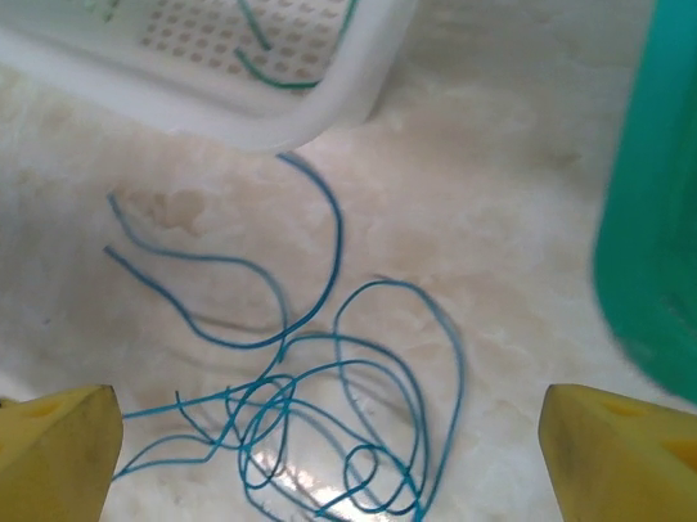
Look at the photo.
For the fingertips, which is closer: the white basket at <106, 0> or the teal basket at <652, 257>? the teal basket
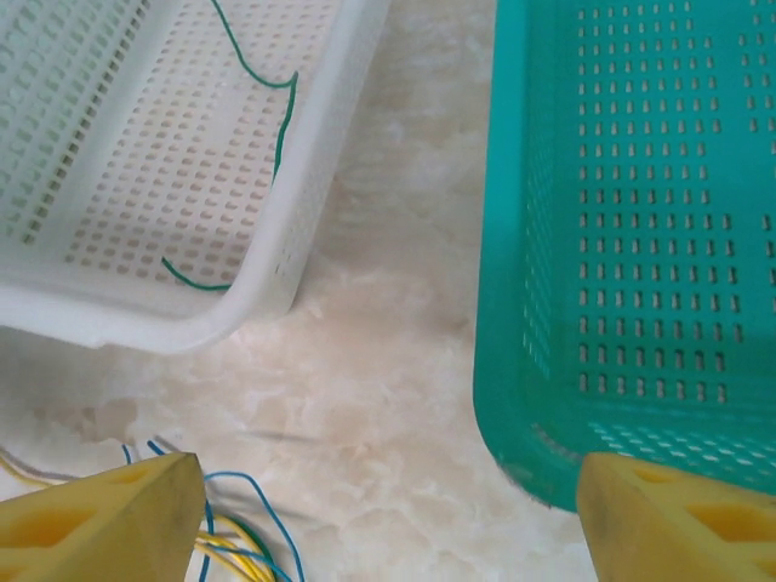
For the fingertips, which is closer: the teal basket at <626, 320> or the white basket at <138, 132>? the teal basket
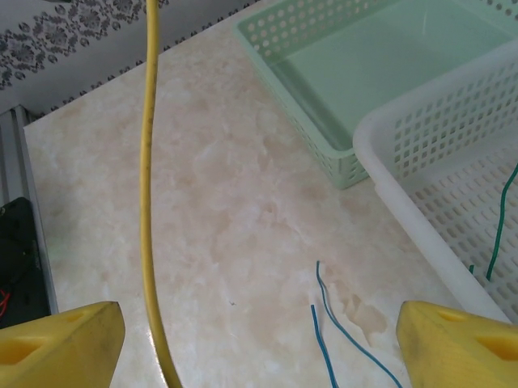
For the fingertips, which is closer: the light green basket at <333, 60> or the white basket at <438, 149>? the white basket
